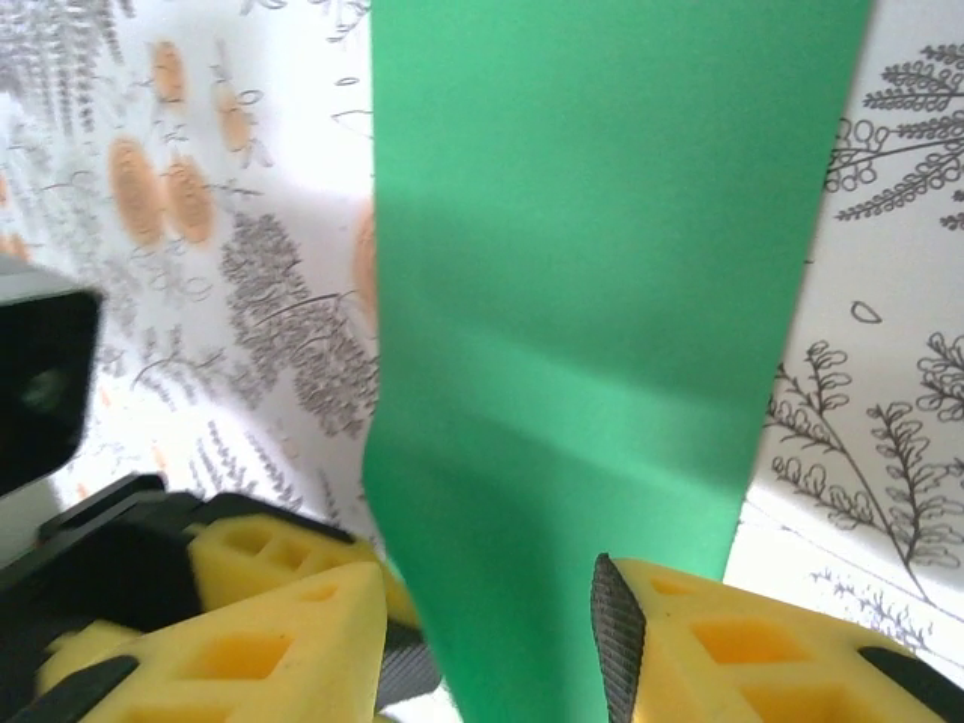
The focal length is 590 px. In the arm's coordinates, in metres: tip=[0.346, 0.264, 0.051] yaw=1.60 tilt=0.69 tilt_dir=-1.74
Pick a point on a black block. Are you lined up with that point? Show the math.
Black block: pixel (36, 378)
Where the gripper would land if lowered straight down: (610, 485)
Offset right in the picture ≈ -0.089 m
Offset up in the picture ≈ 0.025 m
Picture right, in the arm's axes = (cos(yaw), sin(yaw)) = (cos(1.60), sin(1.60)) = (-0.029, 1.000)
Picture up, in the arm's axes = (-sin(yaw), cos(yaw)) = (-1.000, -0.029)
Move = offset right · picture right + offset up · picture up = -0.089 · (-0.029, 1.000) + 0.025 · (-1.000, -0.029) = (-0.022, -0.090) m
Goal = tip + move = (0.346, 0.264) + (-0.022, -0.090) = (0.324, 0.174) m
Distance to move = √((-0.022)² + (-0.090)²) = 0.093 m
Lined up (within 0.02 m)? 0.093 ≥ 0.02, so no
